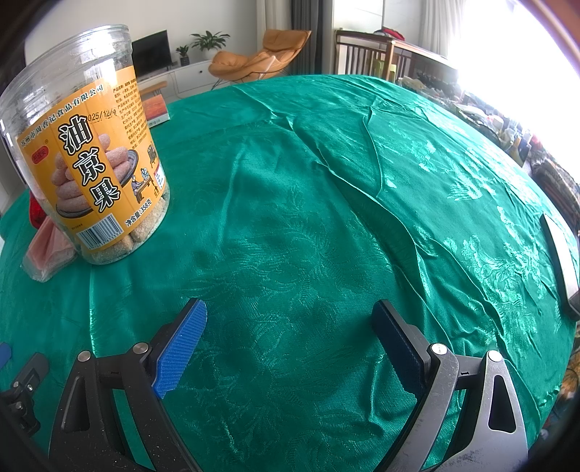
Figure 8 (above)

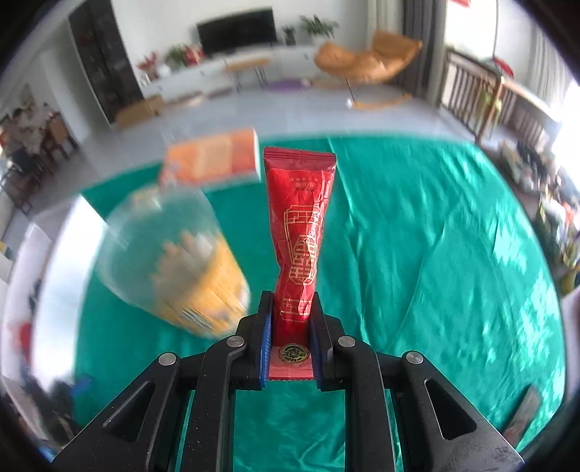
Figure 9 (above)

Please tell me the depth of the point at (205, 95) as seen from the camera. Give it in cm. 203.7 cm.
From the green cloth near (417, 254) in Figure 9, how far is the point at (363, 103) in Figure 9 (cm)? 185.4 cm.
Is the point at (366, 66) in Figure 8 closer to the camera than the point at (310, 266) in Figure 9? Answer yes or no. No.
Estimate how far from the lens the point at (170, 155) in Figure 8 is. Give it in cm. 21.1 cm.
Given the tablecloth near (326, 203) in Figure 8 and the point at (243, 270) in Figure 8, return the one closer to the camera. The point at (243, 270) in Figure 8.
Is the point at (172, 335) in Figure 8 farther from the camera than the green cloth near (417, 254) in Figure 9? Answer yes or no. No.
